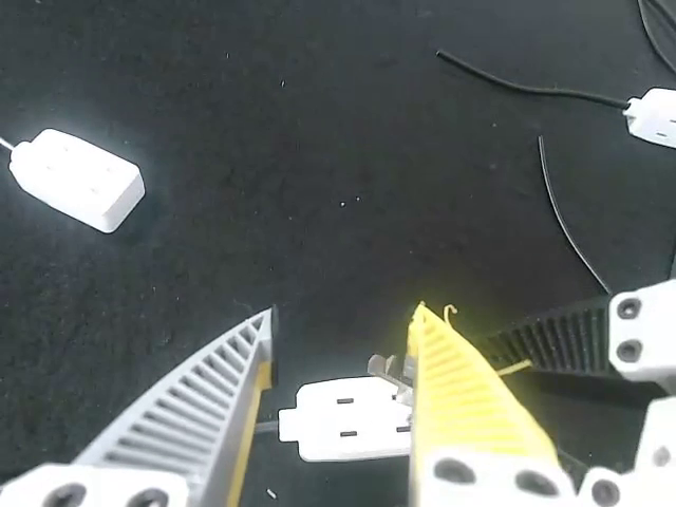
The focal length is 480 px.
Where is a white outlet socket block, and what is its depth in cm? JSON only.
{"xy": [343, 424], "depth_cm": 17.7}
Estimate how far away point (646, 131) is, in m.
0.31
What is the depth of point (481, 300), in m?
0.23
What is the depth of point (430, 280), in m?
0.23
